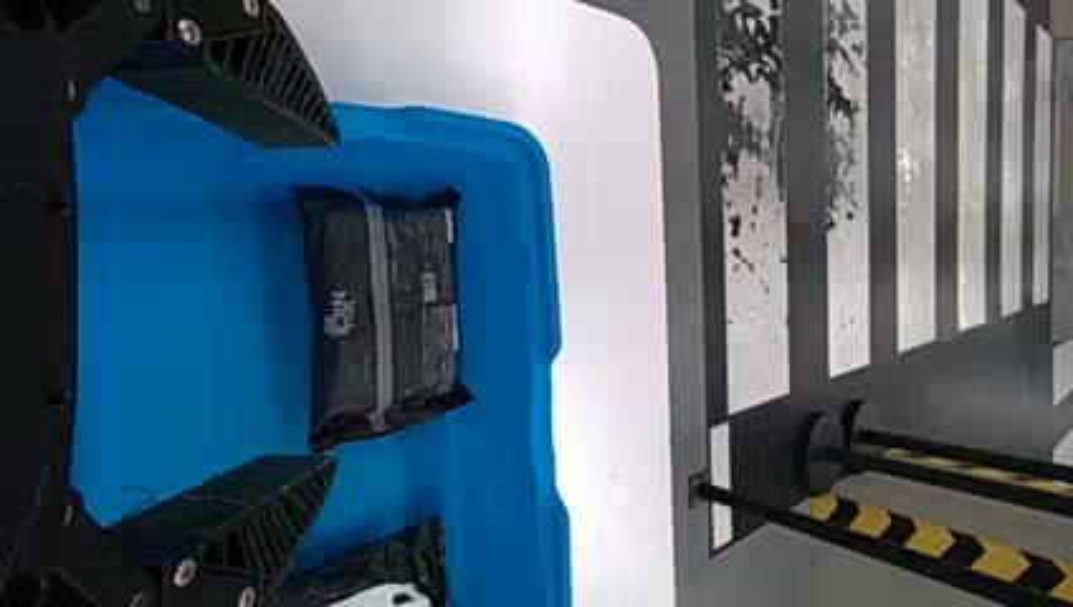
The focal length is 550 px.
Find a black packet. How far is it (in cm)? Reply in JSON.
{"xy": [380, 244], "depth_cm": 26.7}
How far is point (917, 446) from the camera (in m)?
2.21
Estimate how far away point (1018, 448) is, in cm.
418.4
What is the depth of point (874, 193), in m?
2.51
